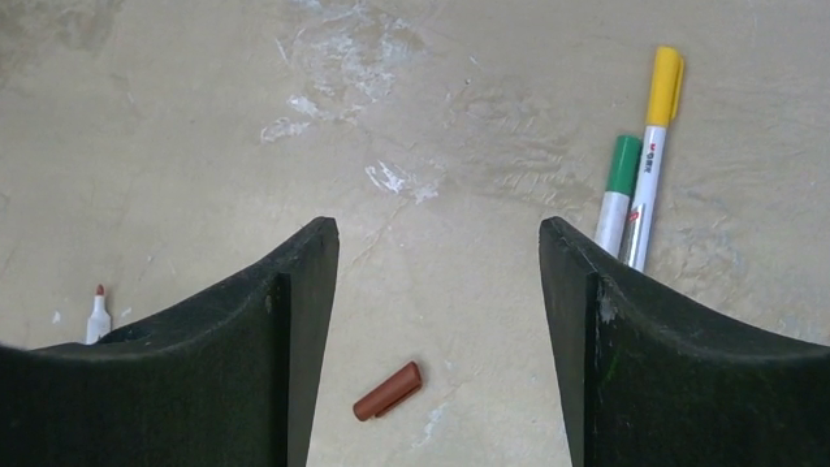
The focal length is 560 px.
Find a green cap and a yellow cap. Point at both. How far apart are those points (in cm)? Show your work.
Green cap: at (626, 151), depth ≈ 28.9 cm
Yellow cap: at (669, 60), depth ≈ 28.9 cm
Gap across the image ≈ 5.2 cm
Depth gap = 28.9 − 28.9 = 0.0 cm
Distance = √(gap across the image² + depth gap²) = √(5.2² + 0.0²) = 5.2 cm
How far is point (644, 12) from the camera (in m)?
0.306
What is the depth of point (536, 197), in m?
0.304
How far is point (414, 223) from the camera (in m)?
0.318
